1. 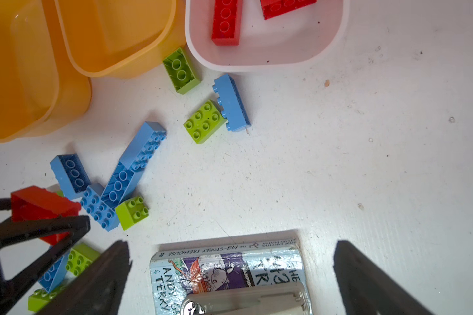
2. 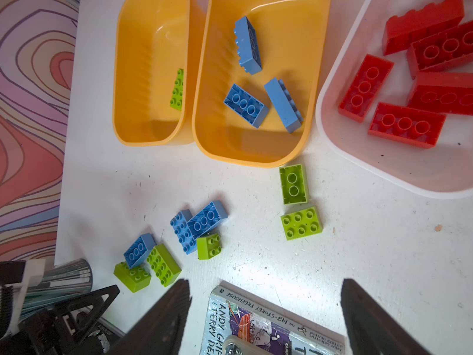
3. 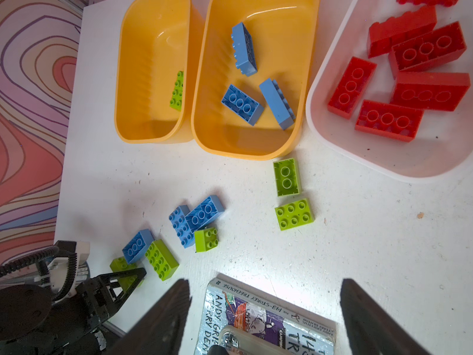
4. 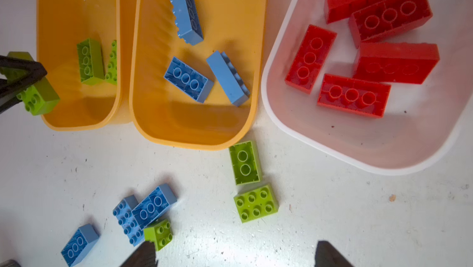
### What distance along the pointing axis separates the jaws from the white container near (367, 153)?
0.137 m

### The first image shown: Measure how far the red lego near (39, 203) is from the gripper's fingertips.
0.196 m

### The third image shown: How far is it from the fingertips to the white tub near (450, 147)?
0.261 m

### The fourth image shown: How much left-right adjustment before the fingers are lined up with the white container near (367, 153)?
right 0.154 m

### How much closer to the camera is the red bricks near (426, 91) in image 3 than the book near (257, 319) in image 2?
0.061 m

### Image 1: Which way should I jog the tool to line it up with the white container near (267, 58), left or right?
right

